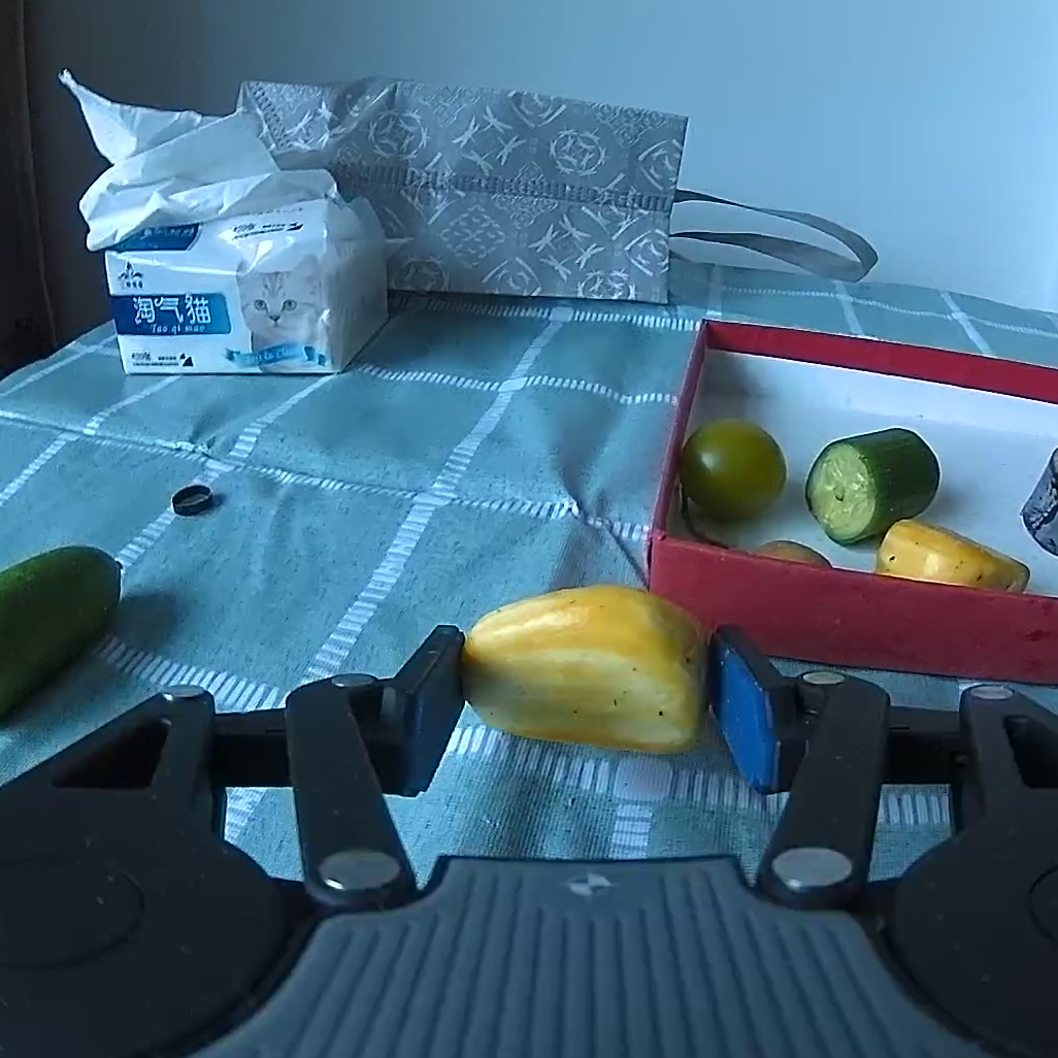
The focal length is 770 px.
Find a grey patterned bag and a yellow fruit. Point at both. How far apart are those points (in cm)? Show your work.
Grey patterned bag: pixel (495, 192), depth ≈ 45.3 cm
Yellow fruit: pixel (604, 666), depth ≈ 13.4 cm
Difference across the image ≈ 20.9 cm
Depth difference = 45.3 − 13.4 = 31.9 cm
Straight-line distance = √(difference across the image² + depth difference²) = √(20.9² + 31.9²) = 38.1 cm
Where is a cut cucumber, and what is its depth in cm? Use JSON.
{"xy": [873, 481], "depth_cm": 23.8}
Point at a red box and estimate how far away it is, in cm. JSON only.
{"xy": [988, 410], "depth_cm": 33.8}
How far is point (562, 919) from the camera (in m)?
0.054
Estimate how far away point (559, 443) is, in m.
0.307
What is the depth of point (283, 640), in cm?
20.3
